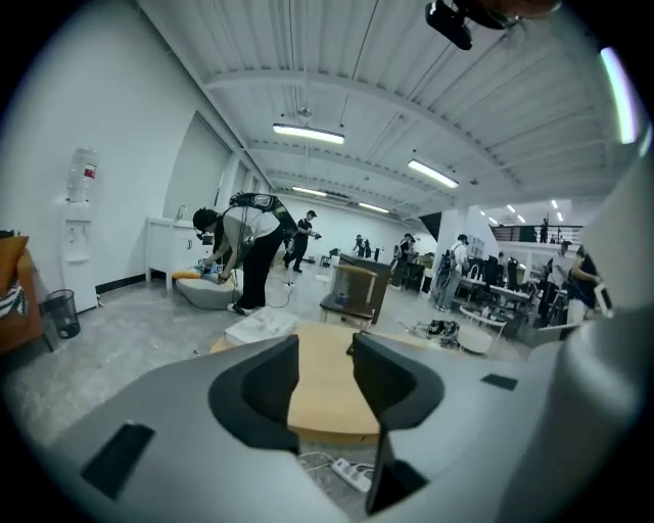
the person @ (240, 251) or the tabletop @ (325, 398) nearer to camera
Should be the tabletop.
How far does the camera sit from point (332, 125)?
Roughly 2.15 m from the viewpoint.
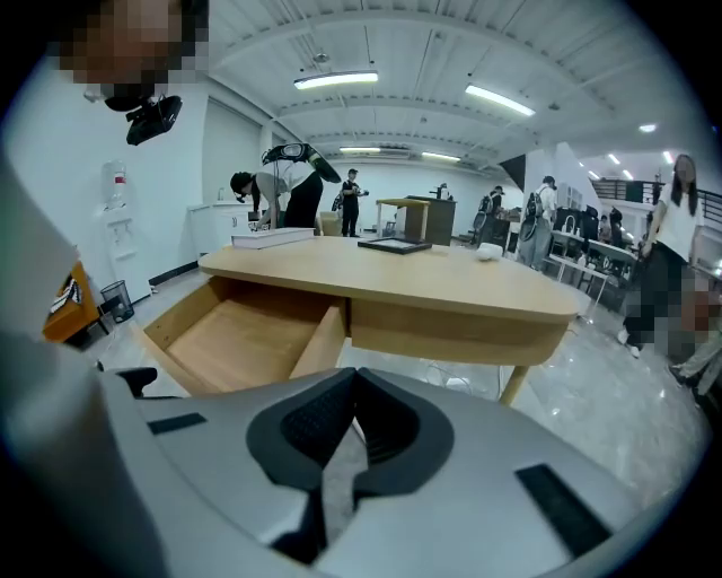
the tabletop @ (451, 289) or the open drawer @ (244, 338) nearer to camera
Should be the tabletop.
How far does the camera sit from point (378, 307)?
Roughly 0.26 m from the viewpoint.
